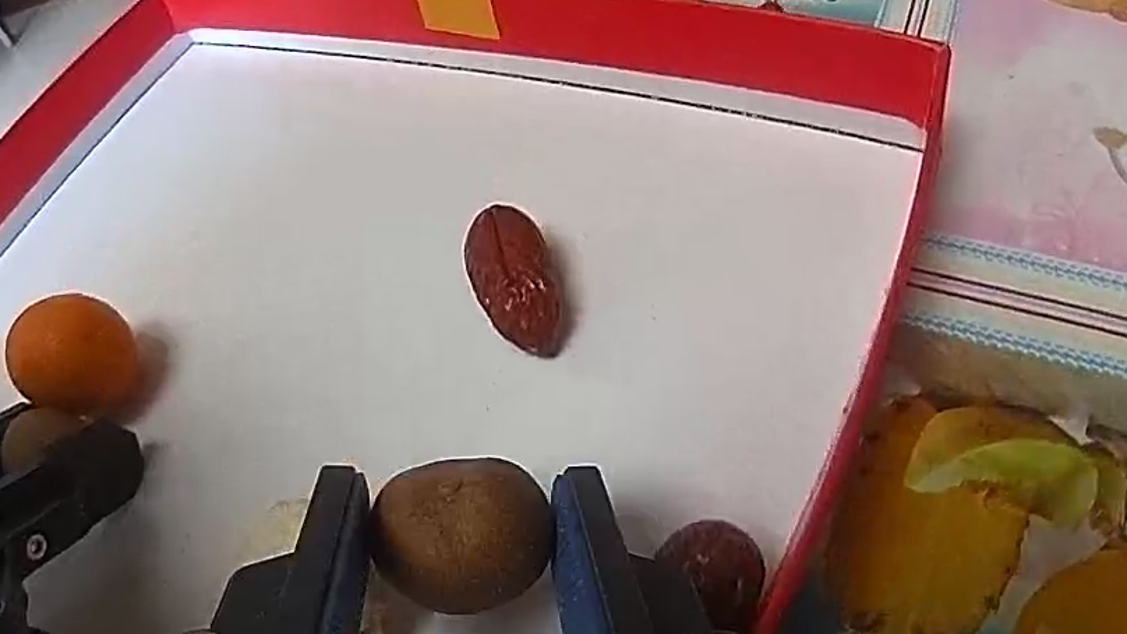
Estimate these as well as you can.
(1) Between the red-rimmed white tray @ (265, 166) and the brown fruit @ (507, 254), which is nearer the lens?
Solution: The brown fruit, by the look of it.
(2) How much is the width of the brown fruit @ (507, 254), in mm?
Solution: My estimate is 16mm.
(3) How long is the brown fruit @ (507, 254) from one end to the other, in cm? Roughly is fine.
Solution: 3cm, roughly.
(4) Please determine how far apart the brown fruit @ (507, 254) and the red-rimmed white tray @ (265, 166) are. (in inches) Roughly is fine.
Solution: Looks like 4in.
